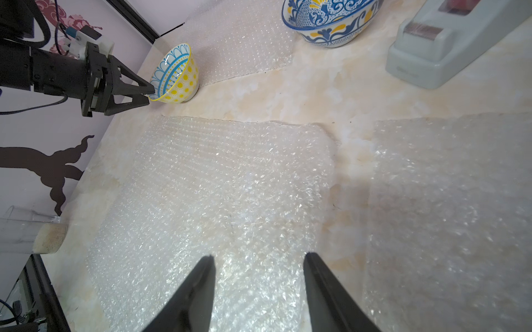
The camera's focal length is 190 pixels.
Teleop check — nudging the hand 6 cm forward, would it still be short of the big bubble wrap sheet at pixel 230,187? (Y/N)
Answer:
Y.
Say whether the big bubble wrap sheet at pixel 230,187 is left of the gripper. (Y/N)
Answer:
Y.
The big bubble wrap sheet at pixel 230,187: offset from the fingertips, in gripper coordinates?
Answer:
Left 4.1 cm / down 5.1 cm / forward 14.4 cm.
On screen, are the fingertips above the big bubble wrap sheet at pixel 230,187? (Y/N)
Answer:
N.
